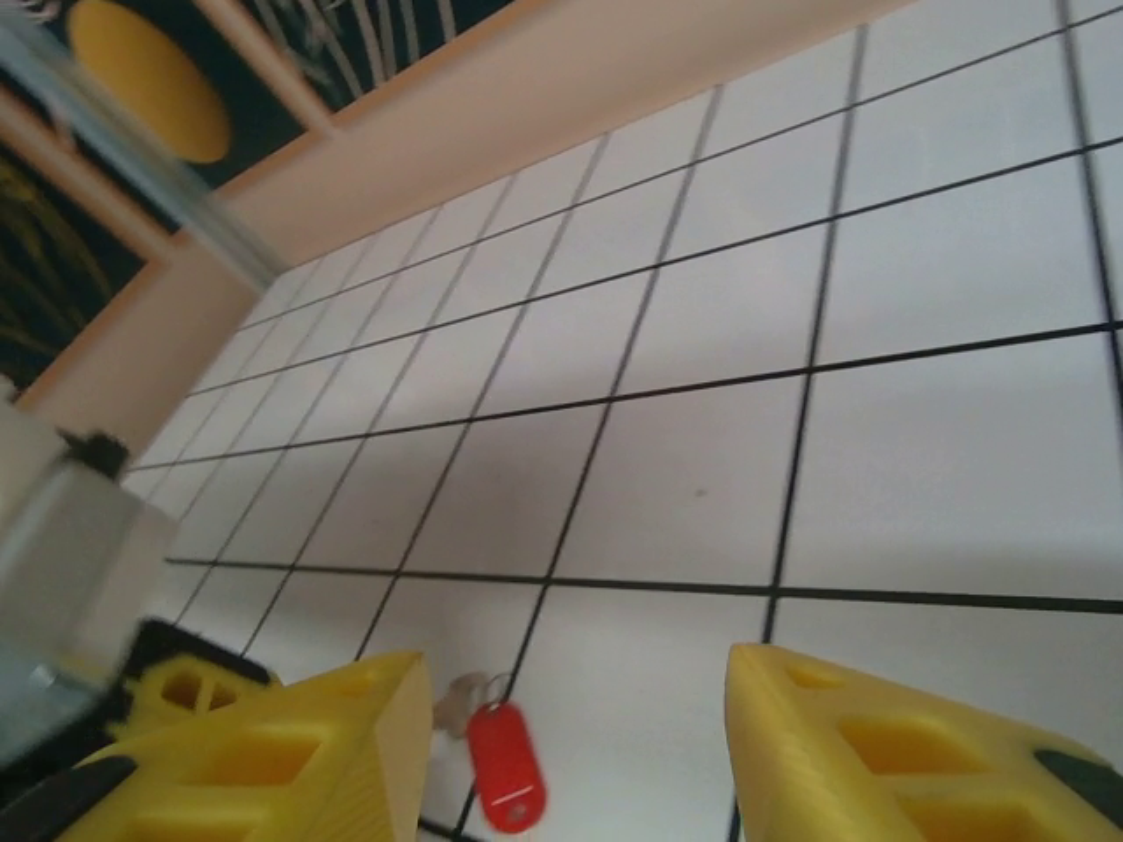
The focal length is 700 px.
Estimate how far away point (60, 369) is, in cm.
74.2
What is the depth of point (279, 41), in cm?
64.8
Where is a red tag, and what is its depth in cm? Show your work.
Location: (509, 776)
Edges: (476, 777), (535, 759)
Size in the image = √((535 − 476)² + (777 − 759)²) = 62 px
Actual size ≈ 2.2 cm
Depth = focal length × actual size ÷ size in the image = 700 × 2.2 ÷ 62 = 24.8 cm
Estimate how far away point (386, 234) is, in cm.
73.2
